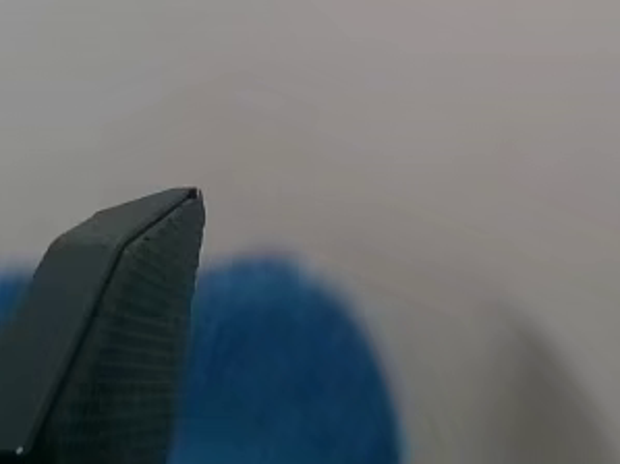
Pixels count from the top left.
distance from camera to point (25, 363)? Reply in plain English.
Point (25, 363) sits about 6.6 cm away.
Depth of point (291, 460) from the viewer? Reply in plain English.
Roughly 10.1 cm from the viewpoint.
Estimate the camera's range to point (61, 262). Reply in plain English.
It's about 7.8 cm away.
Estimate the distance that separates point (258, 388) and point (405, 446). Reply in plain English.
approx 2.1 cm
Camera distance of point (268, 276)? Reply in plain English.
Maybe 11.9 cm.
